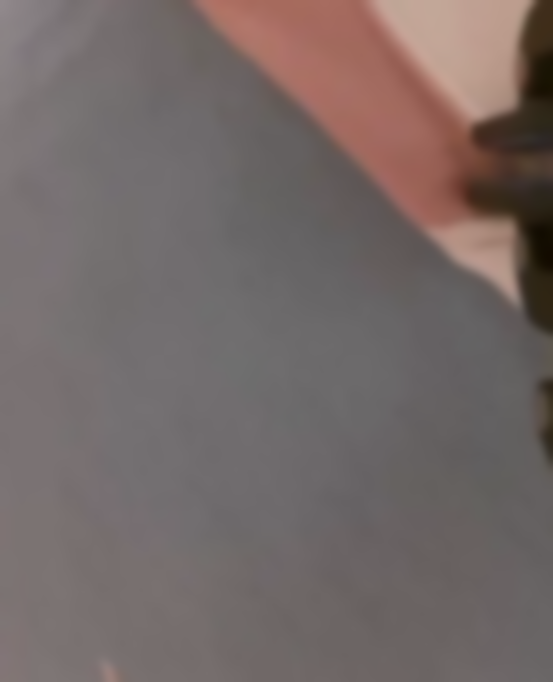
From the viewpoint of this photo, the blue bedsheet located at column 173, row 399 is twenty-one centimetres away.
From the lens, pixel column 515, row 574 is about fifteen centimetres away.
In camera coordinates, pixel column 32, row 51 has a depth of thirty centimetres.
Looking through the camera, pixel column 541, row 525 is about fifteen centimetres away.
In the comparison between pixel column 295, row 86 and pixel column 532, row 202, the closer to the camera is pixel column 532, row 202.
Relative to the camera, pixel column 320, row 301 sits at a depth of nineteen centimetres.
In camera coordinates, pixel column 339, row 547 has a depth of seventeen centimetres.
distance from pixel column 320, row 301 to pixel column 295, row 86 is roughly six centimetres
